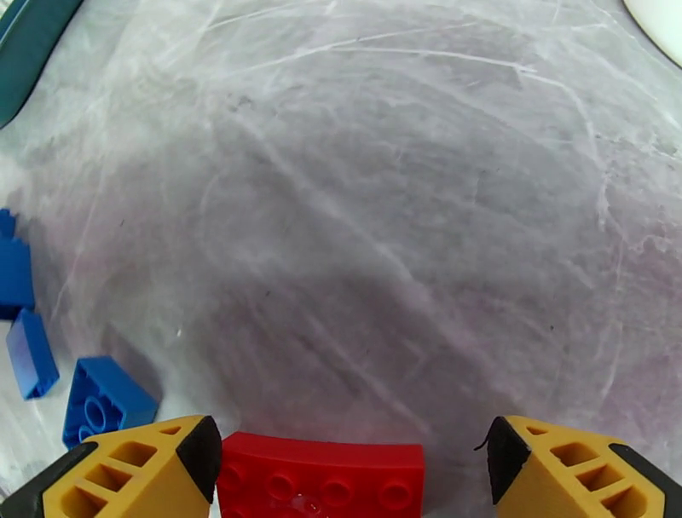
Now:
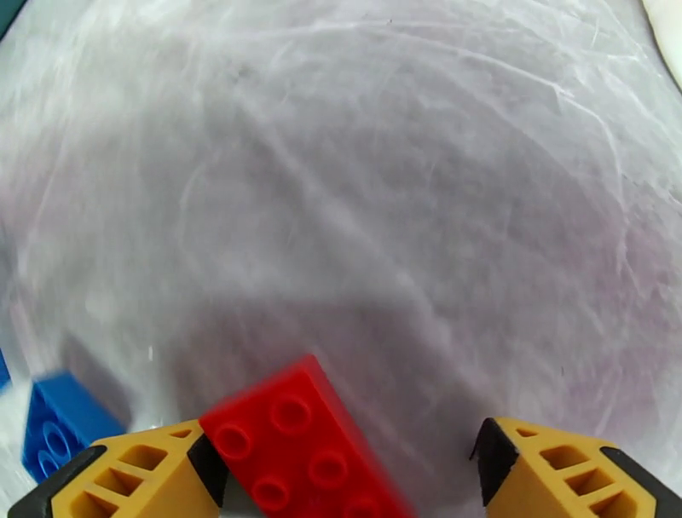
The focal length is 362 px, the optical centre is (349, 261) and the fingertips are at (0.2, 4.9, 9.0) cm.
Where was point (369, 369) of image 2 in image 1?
[359, 332]
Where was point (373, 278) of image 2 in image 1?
[356, 252]
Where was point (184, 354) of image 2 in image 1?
[206, 332]
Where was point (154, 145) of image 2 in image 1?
[176, 166]
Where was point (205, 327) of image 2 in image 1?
[221, 307]
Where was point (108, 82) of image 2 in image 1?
[135, 120]
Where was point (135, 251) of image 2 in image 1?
[166, 252]
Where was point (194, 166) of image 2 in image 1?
[209, 179]
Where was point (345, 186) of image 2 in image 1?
[328, 179]
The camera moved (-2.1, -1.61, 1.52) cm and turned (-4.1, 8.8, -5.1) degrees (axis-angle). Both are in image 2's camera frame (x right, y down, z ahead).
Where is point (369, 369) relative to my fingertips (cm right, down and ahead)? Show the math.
Match in image 1: (359, 332)
Lens distortion: small
Corrected for the turn = (359, 332) rotated by (4.1, -8.8, 5.1) degrees = (298, 304)
Shift in x = 298 - 369 = -71 px
Pixels from centre = 298 - 349 = -51 px
Depth = (focal length * move right - pixels from centre * move ahead) / shift = (362 * (-2.1) - (-51) * 1.52) / (-71) = (-760.2 - (-77.52)) / (-71) = -682.68 / (-71) = 9.6 cm
Right of the camera = (x - centre x) * depth / focal length = (369 - 349) * 9.6 / 362 = 0.5 cm
Down from the camera = (y - centre y) * depth / focal length = (369 - 261) * 9.6 / 362 = 2.9 cm
Offset = (right, down, depth) - fingertips = (0.5, 2.9, 9.6) - (0.2, 4.9, 9.0) = (0.3, -2.0, 0.6) cm
Is that point where the fingertips would close? maybe
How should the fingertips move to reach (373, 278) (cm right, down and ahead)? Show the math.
Match in image 1: (356, 252)
Lens distortion: small
Corrected for the turn = (356, 252) rotated by (4.1, -8.8, 5.1) degrees = (302, 224)
Shift in x = 302 - 373 = -71 px
Pixels from centre = 302 - 349 = -47 px
Depth = (focal length * move right - pixels from centre * move ahead) / shift = (362 * (-2.1) - (-47) * 1.52) / (-71) = (-760.2 - (-71.44)) / (-71) = -688.76 / (-71) = 9.7 cm
Right of the camera = (x - centre x) * depth / focal length = (373 - 349) * 9.7 / 362 = 0.6 cm
Down from the camera = (y - centre y) * depth / focal length = (278 - 261) * 9.7 / 362 = 0.5 cm
Offset = (right, down, depth) - fingertips = (0.6, 0.5, 9.7) - (0.2, 4.9, 9.0) = (0.4, -4.4, 0.7) cm
Is that point where the fingertips would close? no
